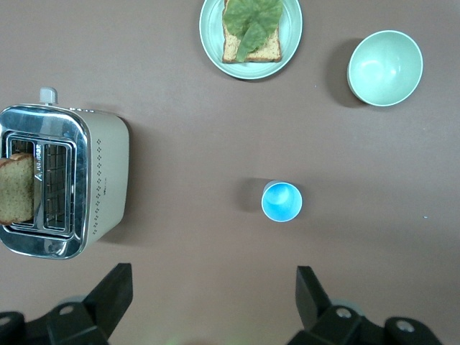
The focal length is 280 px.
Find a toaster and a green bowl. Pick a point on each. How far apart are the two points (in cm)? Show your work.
Toaster: pixel (79, 146), depth ≈ 43.0 cm
Green bowl: pixel (385, 66), depth ≈ 55.0 cm
Gap in the image plane ≈ 57.0 cm
Depth gap = 55.0 − 43.0 = 12.0 cm
Straight-line distance = √(gap in the image plane² + depth gap²) = √(57.0² + 12.0²) = 58.2 cm
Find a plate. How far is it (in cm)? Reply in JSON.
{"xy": [211, 31], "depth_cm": 55.3}
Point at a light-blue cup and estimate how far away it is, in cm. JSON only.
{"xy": [282, 199], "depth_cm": 60.7}
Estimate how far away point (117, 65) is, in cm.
58.0
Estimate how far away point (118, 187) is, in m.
0.56
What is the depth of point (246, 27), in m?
0.53
